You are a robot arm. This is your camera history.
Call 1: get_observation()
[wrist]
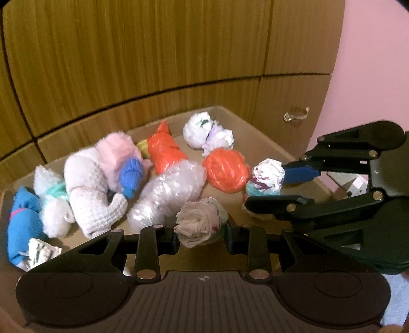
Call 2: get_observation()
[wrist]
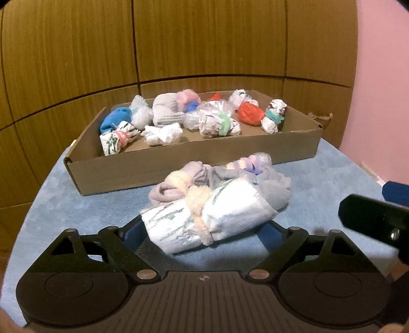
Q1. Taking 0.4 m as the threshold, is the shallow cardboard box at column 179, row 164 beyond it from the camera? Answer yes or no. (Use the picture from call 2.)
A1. No

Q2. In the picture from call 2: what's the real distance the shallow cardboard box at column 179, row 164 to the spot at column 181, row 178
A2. Straight line: 0.038 m.

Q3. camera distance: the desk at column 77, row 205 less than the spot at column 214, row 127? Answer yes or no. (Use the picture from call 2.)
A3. Yes

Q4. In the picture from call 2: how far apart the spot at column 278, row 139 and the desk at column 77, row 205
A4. That's roughly 0.246 m.

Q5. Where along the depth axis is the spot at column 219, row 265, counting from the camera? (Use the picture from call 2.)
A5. Its depth is about 0.131 m.

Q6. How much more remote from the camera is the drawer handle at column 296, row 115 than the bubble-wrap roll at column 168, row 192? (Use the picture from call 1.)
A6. Something like 0.257 m.

